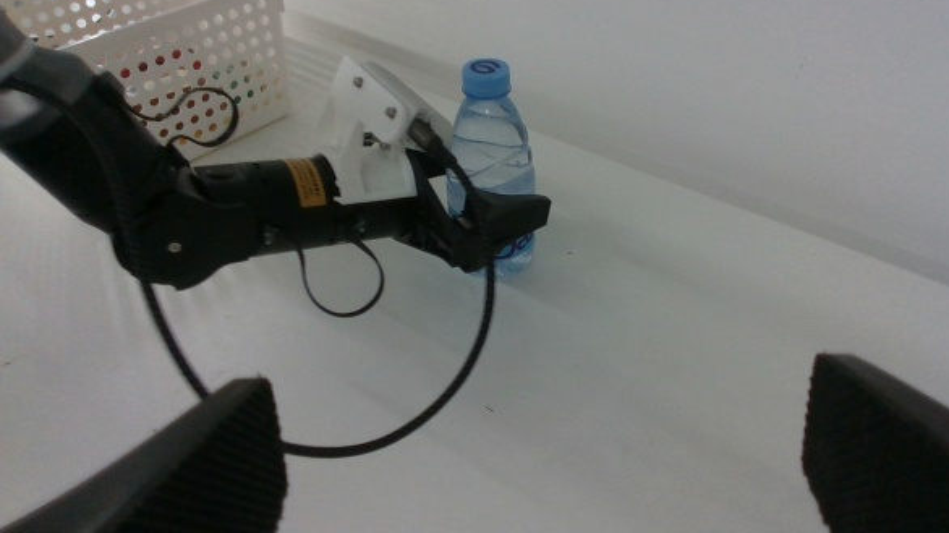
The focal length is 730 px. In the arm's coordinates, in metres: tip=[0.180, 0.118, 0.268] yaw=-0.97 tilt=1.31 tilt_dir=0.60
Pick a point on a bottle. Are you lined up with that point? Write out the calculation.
Bottle: at (493, 135)
Spot straight below the gripper: below the picture
Error right in the picture ≈ -0.020 m
Error up in the picture ≈ 0.369 m
Picture right, in the arm's axes = (cos(yaw), sin(yaw)) = (cos(-0.97), sin(-0.97)) = (0.565, -0.825)
Picture up, in the arm's axes = (-sin(yaw), cos(yaw)) = (0.825, 0.565)
Move = error right × picture right + error up × picture up = -0.020 × (0.565, -0.825) + 0.369 × (0.825, 0.565) = (0.293, 0.225) m
Target = tip + move = (0.180, 0.118) + (0.293, 0.225) = (0.473, 0.343) m
Distance to move = √(0.293² + 0.225²) = 0.369 m
Lined up (within 0.02 m)? 0.369 ≥ 0.02, so no
